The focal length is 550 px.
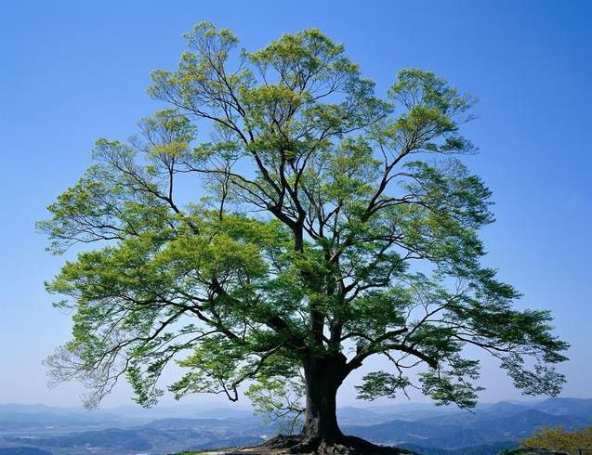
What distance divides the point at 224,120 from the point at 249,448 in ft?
35.5

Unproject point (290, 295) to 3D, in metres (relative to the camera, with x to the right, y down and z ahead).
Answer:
(-0.15, 1.90, 15.21)

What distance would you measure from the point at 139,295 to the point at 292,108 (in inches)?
286

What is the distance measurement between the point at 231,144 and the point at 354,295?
242 inches

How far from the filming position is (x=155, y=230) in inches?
659

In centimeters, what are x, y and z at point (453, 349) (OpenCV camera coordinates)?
(496, 386, 1730)

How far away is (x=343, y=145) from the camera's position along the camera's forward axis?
62.2 feet

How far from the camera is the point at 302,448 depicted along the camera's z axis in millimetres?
16203

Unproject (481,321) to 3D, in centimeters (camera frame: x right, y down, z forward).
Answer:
(574, 291, 1691)

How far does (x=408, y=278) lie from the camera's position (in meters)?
17.6

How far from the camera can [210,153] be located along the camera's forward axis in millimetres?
17672

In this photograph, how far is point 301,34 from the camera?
57.1ft

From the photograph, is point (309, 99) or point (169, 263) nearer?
point (169, 263)

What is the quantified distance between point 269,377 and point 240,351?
5.36 metres

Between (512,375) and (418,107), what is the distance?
8963mm

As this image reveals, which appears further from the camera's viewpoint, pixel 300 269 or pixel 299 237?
pixel 299 237

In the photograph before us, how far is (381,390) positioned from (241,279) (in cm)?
749

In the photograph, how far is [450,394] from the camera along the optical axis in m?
18.1

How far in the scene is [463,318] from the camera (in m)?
17.0

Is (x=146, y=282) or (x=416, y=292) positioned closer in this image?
(x=146, y=282)

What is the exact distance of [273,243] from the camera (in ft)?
53.5
